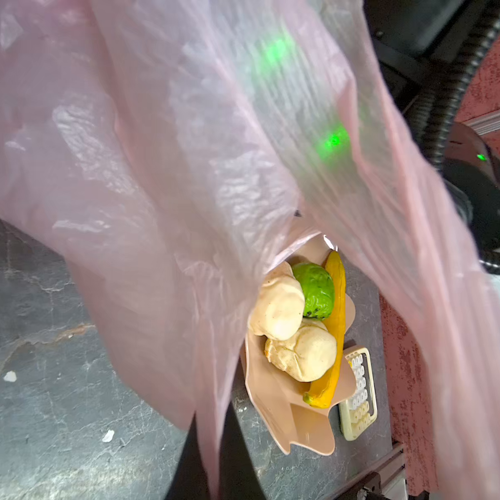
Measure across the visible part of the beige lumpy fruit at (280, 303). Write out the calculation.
Actual size: about 6.7 cm
Opposite edges: (268, 337), (292, 273)
Size in pixels = sqrt((292 - 268)^2 + (337 - 273)^2) = 68 px
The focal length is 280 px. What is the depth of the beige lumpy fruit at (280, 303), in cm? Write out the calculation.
Distance = focal length * actual size / size in pixels = 280 * 6.7 / 68 = 27.6 cm
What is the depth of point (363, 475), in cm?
50.8
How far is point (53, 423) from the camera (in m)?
0.183
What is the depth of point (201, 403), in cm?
8.2
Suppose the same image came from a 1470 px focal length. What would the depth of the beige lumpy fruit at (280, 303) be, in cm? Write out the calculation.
Distance = focal length * actual size / size in pixels = 1470 * 6.7 / 68 = 144.8 cm
